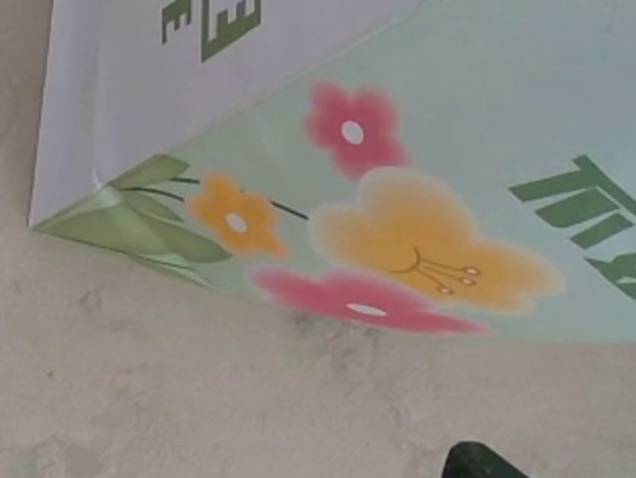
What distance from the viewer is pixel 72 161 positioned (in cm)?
25.5

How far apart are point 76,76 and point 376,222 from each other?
0.441ft

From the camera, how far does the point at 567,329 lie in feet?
0.644

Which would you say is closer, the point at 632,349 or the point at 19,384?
the point at 19,384

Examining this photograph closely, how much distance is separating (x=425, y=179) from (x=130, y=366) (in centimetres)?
15.6

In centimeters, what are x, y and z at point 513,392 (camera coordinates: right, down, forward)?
(9.1, 7.2, 39.6)

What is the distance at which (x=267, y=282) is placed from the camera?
23.7 cm

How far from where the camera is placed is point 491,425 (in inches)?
15.04

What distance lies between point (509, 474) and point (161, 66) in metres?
0.163

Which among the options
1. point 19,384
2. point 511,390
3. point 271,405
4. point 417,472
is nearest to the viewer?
point 19,384

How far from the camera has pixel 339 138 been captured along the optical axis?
0.576 feet

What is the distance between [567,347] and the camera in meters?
0.429

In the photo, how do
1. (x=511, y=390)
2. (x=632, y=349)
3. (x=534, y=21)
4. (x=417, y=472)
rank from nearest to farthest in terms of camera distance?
(x=534, y=21) → (x=417, y=472) → (x=511, y=390) → (x=632, y=349)

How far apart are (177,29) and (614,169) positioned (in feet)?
0.400

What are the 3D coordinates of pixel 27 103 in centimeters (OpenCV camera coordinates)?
(-10.8, -5.1, 28.6)

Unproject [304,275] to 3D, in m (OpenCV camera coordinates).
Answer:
(-0.004, 0.010, 0.224)

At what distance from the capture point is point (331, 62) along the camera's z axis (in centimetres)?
16.5

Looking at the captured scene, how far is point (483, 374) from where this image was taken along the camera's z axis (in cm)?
38.8

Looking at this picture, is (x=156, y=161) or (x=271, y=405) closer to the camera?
(x=156, y=161)

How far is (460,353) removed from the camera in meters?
0.383

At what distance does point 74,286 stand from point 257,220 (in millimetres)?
102

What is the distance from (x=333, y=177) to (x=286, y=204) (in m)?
0.019

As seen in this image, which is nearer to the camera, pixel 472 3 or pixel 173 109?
pixel 472 3
